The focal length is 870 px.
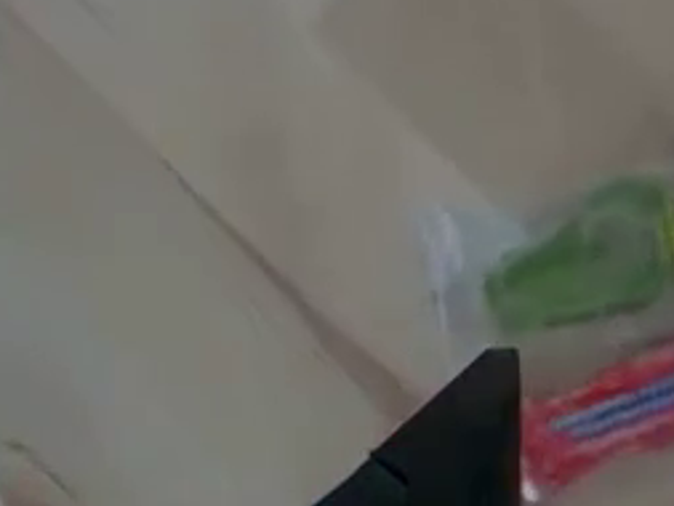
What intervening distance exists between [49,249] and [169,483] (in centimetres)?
6.6

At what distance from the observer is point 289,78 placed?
209 millimetres

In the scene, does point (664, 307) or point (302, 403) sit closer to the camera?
point (664, 307)

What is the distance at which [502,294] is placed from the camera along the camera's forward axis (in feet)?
0.62

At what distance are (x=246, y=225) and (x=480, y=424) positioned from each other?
0.14m

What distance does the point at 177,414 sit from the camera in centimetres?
22.0

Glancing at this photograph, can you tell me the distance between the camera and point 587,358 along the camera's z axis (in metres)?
0.18

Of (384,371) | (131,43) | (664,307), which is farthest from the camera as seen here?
(131,43)

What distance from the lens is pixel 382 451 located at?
7.7 centimetres

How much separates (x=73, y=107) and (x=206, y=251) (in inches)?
2.01

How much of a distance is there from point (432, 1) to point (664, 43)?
0.05 metres

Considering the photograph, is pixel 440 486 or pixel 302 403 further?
pixel 302 403

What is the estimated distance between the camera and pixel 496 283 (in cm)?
19.0

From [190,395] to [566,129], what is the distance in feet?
0.36

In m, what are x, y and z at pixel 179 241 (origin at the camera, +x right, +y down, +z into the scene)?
(-0.036, -0.003, 0.219)

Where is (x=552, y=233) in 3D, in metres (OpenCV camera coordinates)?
(0.047, -0.004, 0.185)

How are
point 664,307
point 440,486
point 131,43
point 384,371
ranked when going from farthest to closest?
1. point 131,43
2. point 384,371
3. point 664,307
4. point 440,486

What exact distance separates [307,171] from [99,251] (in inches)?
2.27

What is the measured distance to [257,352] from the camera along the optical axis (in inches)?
8.35

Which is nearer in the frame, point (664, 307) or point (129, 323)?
point (664, 307)

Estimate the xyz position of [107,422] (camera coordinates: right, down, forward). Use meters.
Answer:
(-0.054, 0.041, 0.227)

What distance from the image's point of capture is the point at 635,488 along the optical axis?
17.9 centimetres

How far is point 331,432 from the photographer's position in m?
0.20
